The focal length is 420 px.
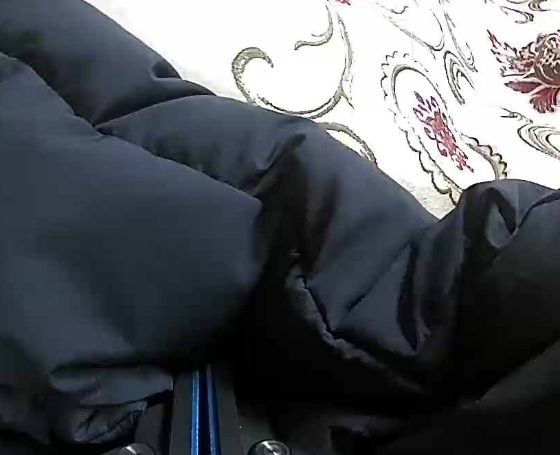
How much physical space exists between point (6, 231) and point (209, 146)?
0.168ft

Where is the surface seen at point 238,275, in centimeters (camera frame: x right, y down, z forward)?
(-0.9, 1.1, 9.6)

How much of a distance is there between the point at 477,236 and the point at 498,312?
19 millimetres

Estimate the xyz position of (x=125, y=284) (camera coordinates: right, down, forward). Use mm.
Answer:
(-33, 12, 85)

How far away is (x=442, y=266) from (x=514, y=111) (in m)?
0.20

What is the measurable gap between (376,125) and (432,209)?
0.128 feet

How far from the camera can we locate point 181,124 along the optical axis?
10.0 cm

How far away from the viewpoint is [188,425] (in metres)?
0.08

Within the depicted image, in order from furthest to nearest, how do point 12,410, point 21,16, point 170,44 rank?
point 170,44 > point 21,16 > point 12,410

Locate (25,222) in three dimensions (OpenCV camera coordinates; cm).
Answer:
(-5.2, -0.2, 7.6)

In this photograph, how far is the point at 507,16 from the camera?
0.33 meters

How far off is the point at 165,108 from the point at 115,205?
0.03 meters

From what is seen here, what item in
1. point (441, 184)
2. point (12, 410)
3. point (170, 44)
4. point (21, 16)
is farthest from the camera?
point (441, 184)

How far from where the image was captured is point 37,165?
80mm

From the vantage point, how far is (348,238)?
0.10 meters

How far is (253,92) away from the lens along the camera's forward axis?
0.15 m

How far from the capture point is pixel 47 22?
0.10 metres

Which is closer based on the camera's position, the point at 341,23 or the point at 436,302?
the point at 436,302

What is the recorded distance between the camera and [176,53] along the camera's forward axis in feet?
0.47

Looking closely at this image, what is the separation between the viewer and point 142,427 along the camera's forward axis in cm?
8.0

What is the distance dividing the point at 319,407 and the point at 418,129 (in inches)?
5.01

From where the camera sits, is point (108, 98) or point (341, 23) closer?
point (108, 98)

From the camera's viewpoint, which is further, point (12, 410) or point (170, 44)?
point (170, 44)
